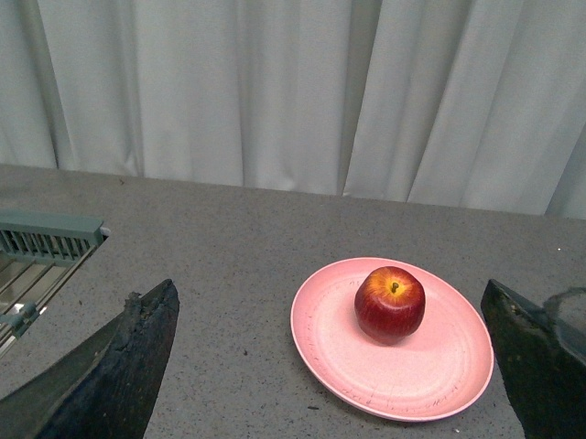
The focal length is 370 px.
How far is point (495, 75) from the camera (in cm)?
56.9
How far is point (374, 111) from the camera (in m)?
0.622
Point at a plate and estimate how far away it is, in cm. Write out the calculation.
Location: (428, 377)
Opposite edges: (298, 292), (485, 386)
Apparent size = sqrt((485 - 298)**2 + (386 - 292)**2) = 209 px
Actual size ~ 22.3 cm
Depth = focal length * actual size / apparent size = 370 * 22.3 / 209 = 39.5 cm
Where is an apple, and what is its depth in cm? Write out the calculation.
Location: (389, 301)
Opposite edges: (367, 334), (413, 276)
Apparent size = sqrt((413 - 367)**2 + (334 - 276)**2) = 74 px
Actual size ~ 8.4 cm
Depth = focal length * actual size / apparent size = 370 * 8.4 / 74 = 42.0 cm
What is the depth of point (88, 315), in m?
0.452
